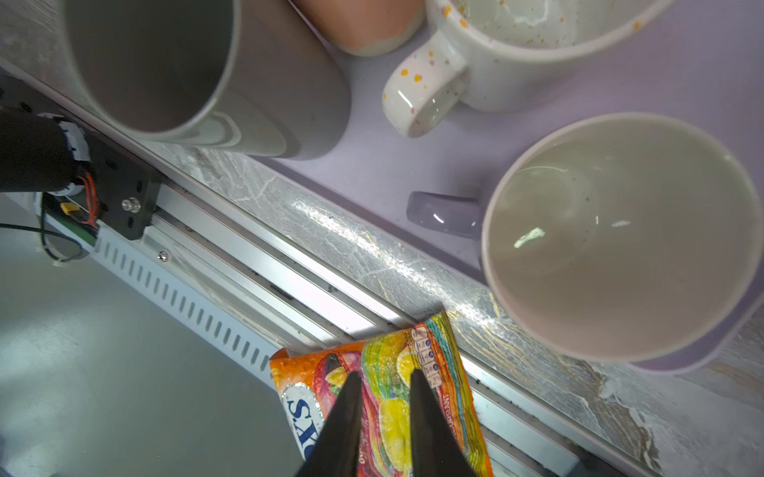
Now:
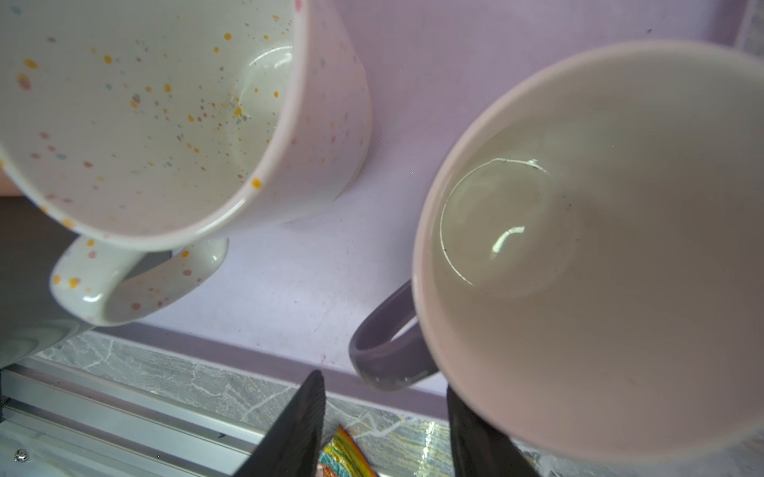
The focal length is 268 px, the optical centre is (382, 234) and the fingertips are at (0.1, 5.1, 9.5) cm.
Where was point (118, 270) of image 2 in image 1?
[443, 80]
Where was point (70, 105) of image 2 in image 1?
out of view
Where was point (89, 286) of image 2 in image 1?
[426, 85]
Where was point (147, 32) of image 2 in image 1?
out of view
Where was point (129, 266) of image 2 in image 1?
[447, 81]
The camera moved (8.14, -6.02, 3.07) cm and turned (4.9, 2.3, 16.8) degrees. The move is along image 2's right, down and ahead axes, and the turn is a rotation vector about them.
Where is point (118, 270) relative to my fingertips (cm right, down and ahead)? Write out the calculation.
Same point in image 1: (443, 80)
Lens distortion: small
Corrected for the turn = (443, 80) rotated by (-4.9, -2.3, -16.8) degrees = (388, 101)
Parallax in x = 388 − 118 = 270 px
Pixels from centre = 388 − 382 = 6 px
Depth = (focal length × move right − pixels from centre × move ahead) ÷ parallax = (268 × 8.14 − 6 × 3.07) ÷ 270 = (2181.52 − 18.42) ÷ 270 = 2163.1 ÷ 270 = 8.0 cm
Right of the camera = (x − centre x) × depth ÷ focal length = (118 − 382) × 8.0 ÷ 268 = -7.9 cm
Down from the camera = (y − centre y) × depth ÷ focal length = (270 − 234) × 8.0 ÷ 268 = 1.1 cm
Offset = (right, down, depth) − fingertips = (-7.9, 1.1, 8.0) − (0.1, 5.1, 9.5) = (-8.0, -4.0, -1.5) cm
Between the fingers? no
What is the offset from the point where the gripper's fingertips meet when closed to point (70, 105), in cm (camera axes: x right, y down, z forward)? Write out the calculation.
Same point in image 1: out of view, so can't triangulate
Estimated depth ≈ 8.0 cm
Right of the camera ≈ -9.3 cm
Down from the camera ≈ -3.6 cm
Offset = (right, down, depth) − fingertips = (-9.3, -3.6, 8.0) − (0.1, 5.1, 9.5) = (-9.4, -8.7, -1.5) cm
Between the fingers? no
